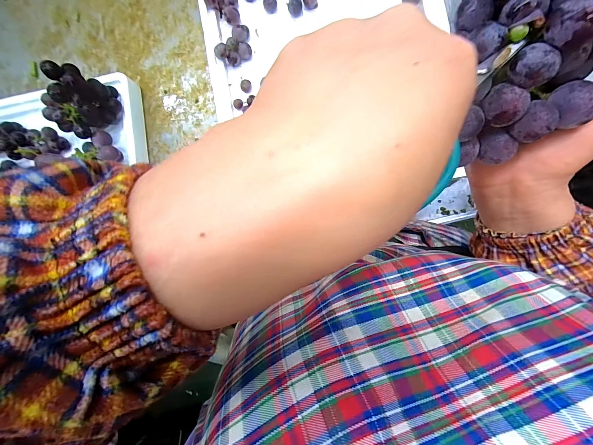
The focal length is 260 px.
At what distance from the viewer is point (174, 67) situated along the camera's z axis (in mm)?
490

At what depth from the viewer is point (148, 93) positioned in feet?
1.622

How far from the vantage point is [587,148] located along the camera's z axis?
17.0 cm

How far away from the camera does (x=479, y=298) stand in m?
0.174

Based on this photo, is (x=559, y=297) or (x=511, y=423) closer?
(x=511, y=423)

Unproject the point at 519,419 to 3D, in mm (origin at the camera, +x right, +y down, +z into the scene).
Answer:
(105, 93, 124)

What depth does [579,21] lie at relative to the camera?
12.4cm

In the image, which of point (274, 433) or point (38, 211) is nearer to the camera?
point (38, 211)

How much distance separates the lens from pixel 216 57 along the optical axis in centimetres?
44.4

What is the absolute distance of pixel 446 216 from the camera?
42.8 centimetres

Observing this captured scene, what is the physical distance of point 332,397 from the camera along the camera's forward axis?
0.445 feet

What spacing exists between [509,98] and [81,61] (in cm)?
68.5

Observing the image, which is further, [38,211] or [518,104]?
[518,104]

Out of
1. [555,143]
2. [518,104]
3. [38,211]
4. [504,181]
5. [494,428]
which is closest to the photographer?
[38,211]

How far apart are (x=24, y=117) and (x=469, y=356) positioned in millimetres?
725

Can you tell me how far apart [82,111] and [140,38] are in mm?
200

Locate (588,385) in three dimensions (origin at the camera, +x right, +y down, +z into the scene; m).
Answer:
(0.135, 0.076, 0.123)

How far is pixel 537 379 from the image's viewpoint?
13.1 cm

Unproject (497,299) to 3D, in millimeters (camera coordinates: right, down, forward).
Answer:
(129, 49, 169)

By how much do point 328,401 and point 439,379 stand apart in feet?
0.210

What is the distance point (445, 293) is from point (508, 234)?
3.97 inches

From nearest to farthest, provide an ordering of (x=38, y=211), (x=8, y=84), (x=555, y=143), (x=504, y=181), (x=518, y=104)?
(x=38, y=211) < (x=518, y=104) < (x=555, y=143) < (x=504, y=181) < (x=8, y=84)

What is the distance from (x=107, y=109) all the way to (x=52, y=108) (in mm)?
86
